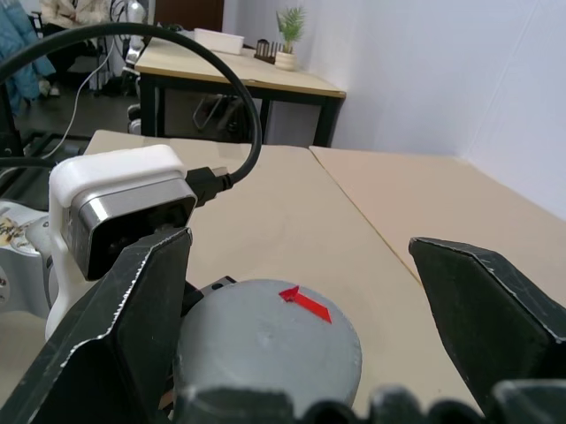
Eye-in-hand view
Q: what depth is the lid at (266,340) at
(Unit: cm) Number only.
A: 8.7
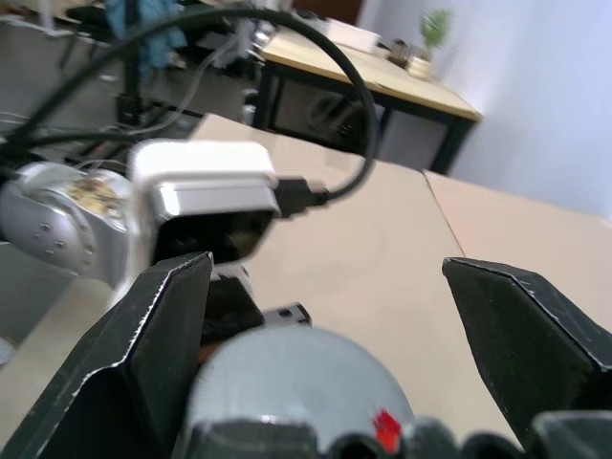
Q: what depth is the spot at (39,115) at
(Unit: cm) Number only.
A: 14.2
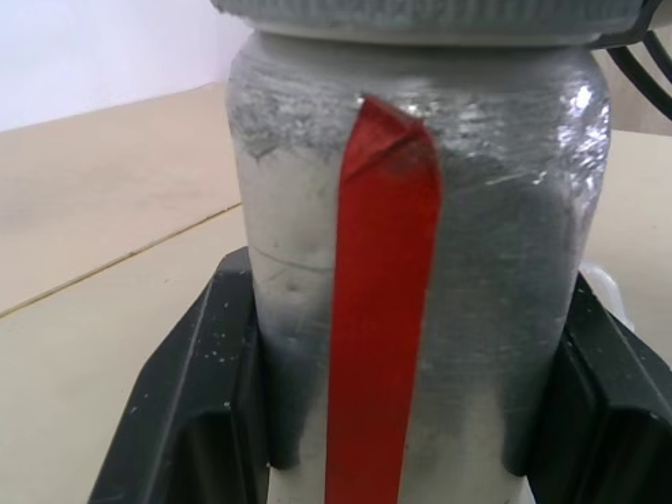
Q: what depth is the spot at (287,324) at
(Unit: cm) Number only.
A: 6.5
